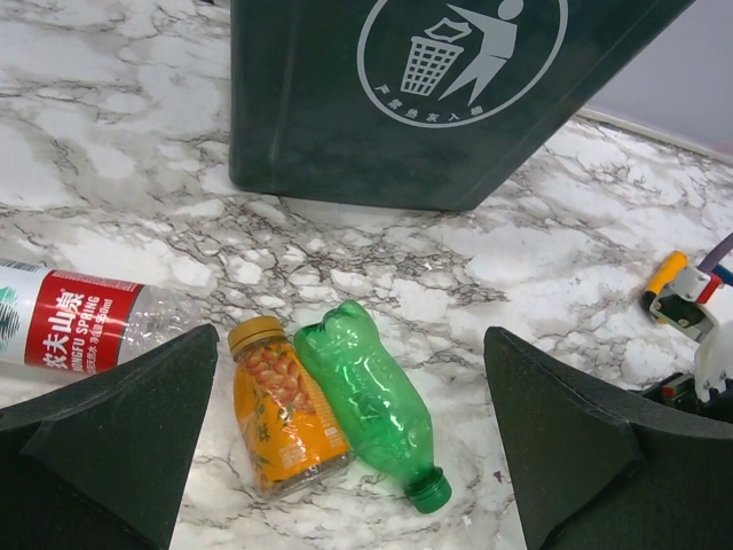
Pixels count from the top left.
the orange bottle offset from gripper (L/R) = left: 0.04 metres
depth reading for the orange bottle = 0.27 metres
